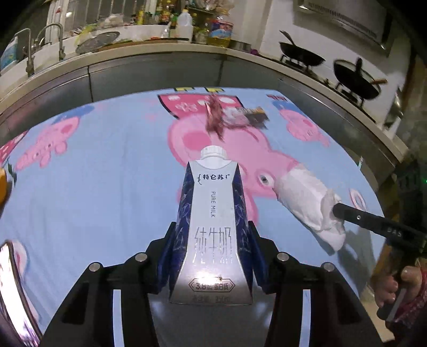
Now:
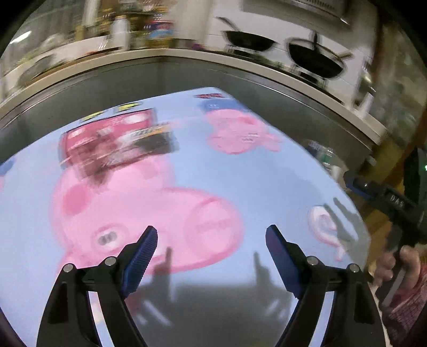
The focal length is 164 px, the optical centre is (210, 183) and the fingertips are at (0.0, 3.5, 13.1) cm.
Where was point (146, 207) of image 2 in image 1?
[259, 156]
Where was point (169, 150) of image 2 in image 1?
[262, 127]
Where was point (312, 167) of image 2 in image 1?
[351, 164]
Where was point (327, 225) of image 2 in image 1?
[361, 204]
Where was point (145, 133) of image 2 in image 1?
[246, 110]
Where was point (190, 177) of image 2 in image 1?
[280, 147]
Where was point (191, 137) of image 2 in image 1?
[273, 123]
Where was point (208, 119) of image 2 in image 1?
[281, 115]
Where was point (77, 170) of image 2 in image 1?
[191, 122]
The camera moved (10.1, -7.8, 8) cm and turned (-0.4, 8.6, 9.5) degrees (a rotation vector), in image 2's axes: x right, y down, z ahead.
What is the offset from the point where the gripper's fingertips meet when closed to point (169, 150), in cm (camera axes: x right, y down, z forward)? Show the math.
Same point in image 1: (262, 127)
Lens distortion: too large to triangulate
Depth ≈ 23.8 cm
Right of the camera ≈ -6.2 cm
Down from the camera ≈ -5.0 cm
From the fingertips = (right, down, depth) - fingertips = (-6.2, -5.0, 23.8) - (0.0, 3.5, 13.1) = (-6.2, -8.5, 10.7) cm
If I closed now, would that point be between the fingertips? no
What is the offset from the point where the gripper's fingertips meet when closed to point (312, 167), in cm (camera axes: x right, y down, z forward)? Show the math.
Same point in image 1: (351, 164)
Lens distortion: too large to triangulate
Depth ≈ 28.7 cm
Right of the camera ≈ 20.8 cm
Down from the camera ≈ -3.2 cm
From the fingertips = (right, down, depth) - fingertips = (20.8, -3.2, 28.7) - (0.0, 3.5, 13.1) = (20.8, -6.7, 15.6) cm
If I closed now, would that point be between the fingertips? no
